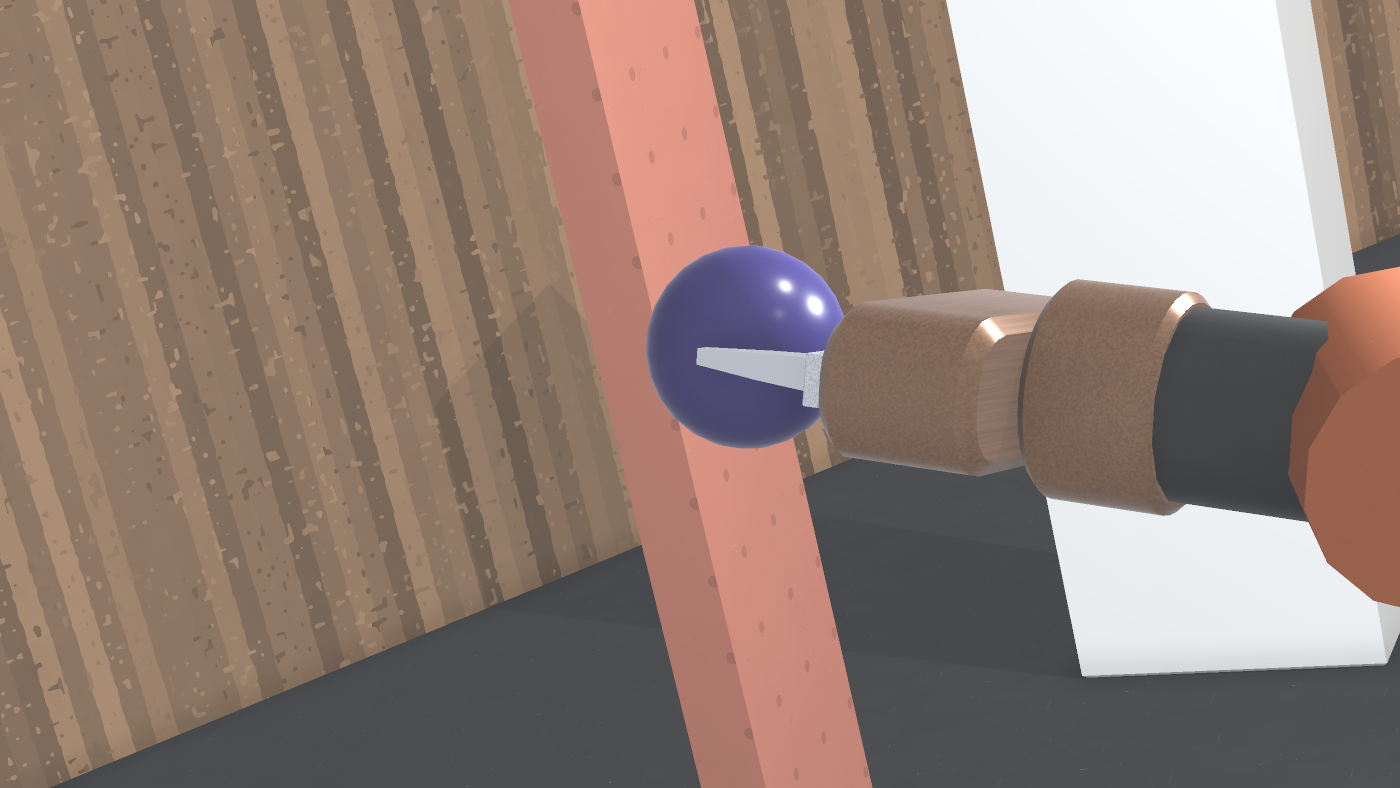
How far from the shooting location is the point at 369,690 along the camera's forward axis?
3.366 meters

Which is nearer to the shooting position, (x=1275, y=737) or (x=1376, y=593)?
(x=1376, y=593)

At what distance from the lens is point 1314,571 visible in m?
2.810

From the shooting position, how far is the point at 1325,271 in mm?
2718

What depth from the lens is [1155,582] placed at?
113.34 inches

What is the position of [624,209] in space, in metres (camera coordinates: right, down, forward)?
(-0.041, -0.100, 1.587)

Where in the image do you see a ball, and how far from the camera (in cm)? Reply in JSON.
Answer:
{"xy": [738, 317], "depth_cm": 93.1}

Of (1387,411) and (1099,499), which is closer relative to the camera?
(1387,411)

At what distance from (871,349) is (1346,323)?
0.138 m

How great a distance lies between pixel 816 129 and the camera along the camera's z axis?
3.672 meters

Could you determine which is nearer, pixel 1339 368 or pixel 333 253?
pixel 1339 368

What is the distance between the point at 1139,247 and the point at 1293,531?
1.028 feet

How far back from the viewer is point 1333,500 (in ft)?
2.676

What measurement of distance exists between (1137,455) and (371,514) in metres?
2.638

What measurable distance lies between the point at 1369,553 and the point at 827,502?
281.1cm

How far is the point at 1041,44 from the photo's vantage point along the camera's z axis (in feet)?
8.951

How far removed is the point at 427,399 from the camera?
3.461 metres

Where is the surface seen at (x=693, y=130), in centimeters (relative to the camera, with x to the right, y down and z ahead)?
(-0.4, -15.0, 166.9)
